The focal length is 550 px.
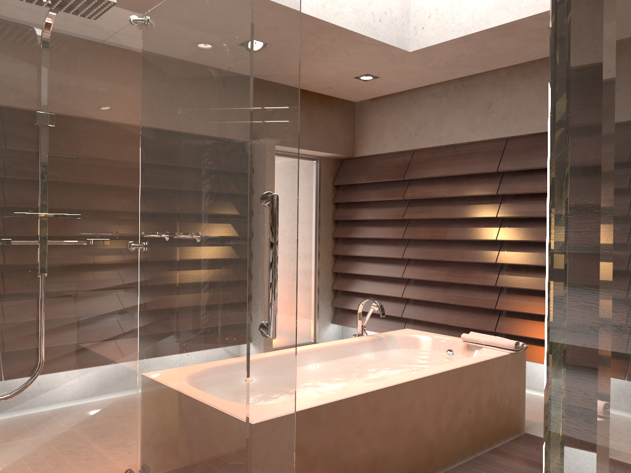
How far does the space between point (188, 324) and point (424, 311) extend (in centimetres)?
387

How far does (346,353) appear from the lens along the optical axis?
3383mm

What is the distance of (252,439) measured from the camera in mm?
1547

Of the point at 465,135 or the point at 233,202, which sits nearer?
the point at 233,202

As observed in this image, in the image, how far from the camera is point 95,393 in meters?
1.43

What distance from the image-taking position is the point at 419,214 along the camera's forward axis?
5108 mm

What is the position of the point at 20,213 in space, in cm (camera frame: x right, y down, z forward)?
(-74, -6, 137)

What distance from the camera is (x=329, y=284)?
19.5 ft

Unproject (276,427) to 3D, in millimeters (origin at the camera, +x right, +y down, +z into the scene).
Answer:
(-110, 547, 1568)

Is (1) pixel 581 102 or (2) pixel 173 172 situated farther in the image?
(2) pixel 173 172

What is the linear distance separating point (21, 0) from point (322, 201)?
4.58 m

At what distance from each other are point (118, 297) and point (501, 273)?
12.2 feet

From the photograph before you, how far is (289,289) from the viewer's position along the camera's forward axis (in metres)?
1.57

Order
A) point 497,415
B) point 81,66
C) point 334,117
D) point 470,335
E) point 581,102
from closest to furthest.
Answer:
1. point 581,102
2. point 81,66
3. point 497,415
4. point 470,335
5. point 334,117

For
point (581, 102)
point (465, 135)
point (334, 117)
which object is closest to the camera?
point (581, 102)

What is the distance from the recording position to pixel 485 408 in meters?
2.99

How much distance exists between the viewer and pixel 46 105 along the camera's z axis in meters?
1.39

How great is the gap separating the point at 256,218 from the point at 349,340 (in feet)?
6.86

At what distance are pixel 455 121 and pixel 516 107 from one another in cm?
58

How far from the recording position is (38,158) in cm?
138

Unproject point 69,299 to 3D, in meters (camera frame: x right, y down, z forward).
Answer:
(-0.63, 0.16, 1.41)

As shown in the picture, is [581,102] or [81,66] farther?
[81,66]

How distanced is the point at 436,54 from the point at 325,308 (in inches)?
117
